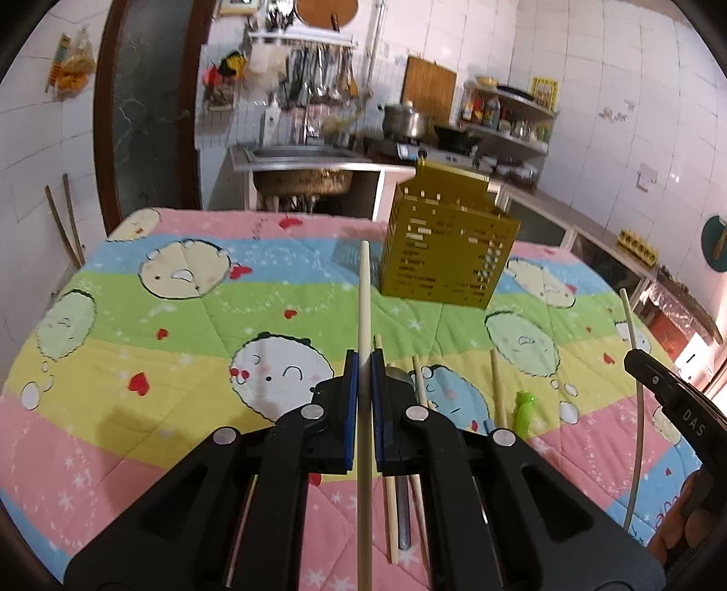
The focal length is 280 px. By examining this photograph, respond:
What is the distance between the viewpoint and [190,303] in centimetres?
27.7

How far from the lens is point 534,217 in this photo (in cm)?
140.6

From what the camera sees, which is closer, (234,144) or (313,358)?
(313,358)

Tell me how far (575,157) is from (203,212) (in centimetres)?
225.9

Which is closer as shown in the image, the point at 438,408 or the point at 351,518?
the point at 351,518

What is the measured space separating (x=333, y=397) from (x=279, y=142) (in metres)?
1.57

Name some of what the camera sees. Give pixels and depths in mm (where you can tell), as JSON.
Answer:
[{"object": "green utensil", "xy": [524, 412], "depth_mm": 221}, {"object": "yellow slotted utensil holder", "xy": [447, 248], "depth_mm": 318}, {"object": "sink", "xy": [299, 156]}, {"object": "wooden chopstick", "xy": [363, 300]}]

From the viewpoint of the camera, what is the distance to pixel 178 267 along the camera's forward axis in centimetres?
32.2

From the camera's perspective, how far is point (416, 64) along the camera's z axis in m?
1.36

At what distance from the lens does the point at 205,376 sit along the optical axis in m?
0.21

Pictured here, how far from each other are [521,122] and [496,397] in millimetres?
2134

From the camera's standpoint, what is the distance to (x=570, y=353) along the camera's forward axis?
30.6cm

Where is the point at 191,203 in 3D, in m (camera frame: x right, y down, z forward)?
(-0.977, -0.486, 1.326)

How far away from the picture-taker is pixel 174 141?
108.1 centimetres

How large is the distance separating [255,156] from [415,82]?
119.3 cm

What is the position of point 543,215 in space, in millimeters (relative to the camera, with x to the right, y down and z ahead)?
(1034, -426, 1335)

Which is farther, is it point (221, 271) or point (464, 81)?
point (464, 81)

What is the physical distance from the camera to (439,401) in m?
0.23
